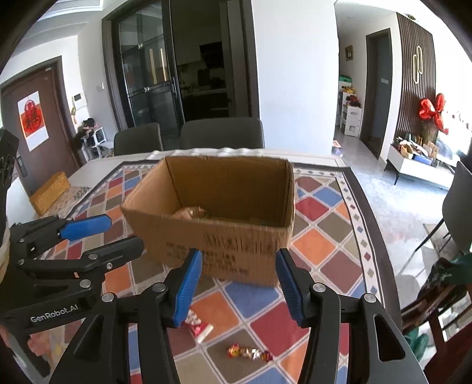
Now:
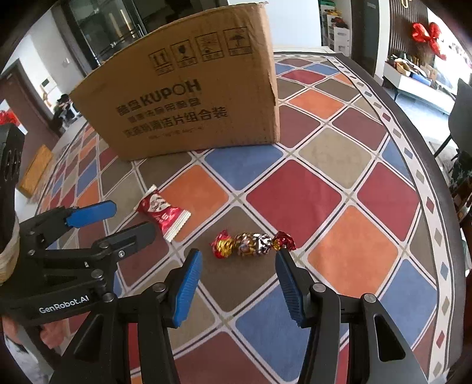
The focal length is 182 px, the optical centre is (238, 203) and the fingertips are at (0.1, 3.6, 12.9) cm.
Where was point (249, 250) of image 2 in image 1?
[248, 357]
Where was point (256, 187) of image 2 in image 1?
[258, 318]
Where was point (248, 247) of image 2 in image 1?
[248, 356]
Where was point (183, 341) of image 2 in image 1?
out of view
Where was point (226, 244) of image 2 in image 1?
[235, 350]
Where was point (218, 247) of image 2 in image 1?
[230, 351]
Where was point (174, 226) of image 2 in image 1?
[202, 334]
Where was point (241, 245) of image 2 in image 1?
[244, 354]
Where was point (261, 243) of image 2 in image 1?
[255, 355]
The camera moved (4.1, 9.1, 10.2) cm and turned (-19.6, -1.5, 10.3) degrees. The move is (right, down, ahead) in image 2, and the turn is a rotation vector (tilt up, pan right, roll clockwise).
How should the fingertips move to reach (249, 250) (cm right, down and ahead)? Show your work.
Match in image 1: (248, 357)
Lens distortion: too large to triangulate
Estimated depth ≈ 12.9 cm
Right of the camera = (x - centre x) · depth / focal length = (249 - 238) · 12.9 / 182 = 0.8 cm
Down from the camera = (y - centre y) · depth / focal length = (250 - 203) · 12.9 / 182 = 3.3 cm
Offset = (right, down, depth) - fingertips = (0.8, 3.3, 12.9) - (0.1, 3.6, 12.9) = (0.7, -0.3, 0.0) cm
Between the fingers? yes
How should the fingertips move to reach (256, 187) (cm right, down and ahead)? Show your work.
Match in image 1: (258, 318)
Lens distortion: too large to triangulate
Estimated depth ≈ 17.1 cm
Right of the camera = (x - centre x) · depth / focal length = (256 - 238) · 17.1 / 182 = 1.7 cm
Down from the camera = (y - centre y) · depth / focal length = (187 - 203) · 17.1 / 182 = -1.5 cm
Offset = (right, down, depth) - fingertips = (1.7, -1.5, 17.1) - (0.1, 3.6, 12.9) = (1.6, -5.1, 4.2) cm
Between the fingers? no
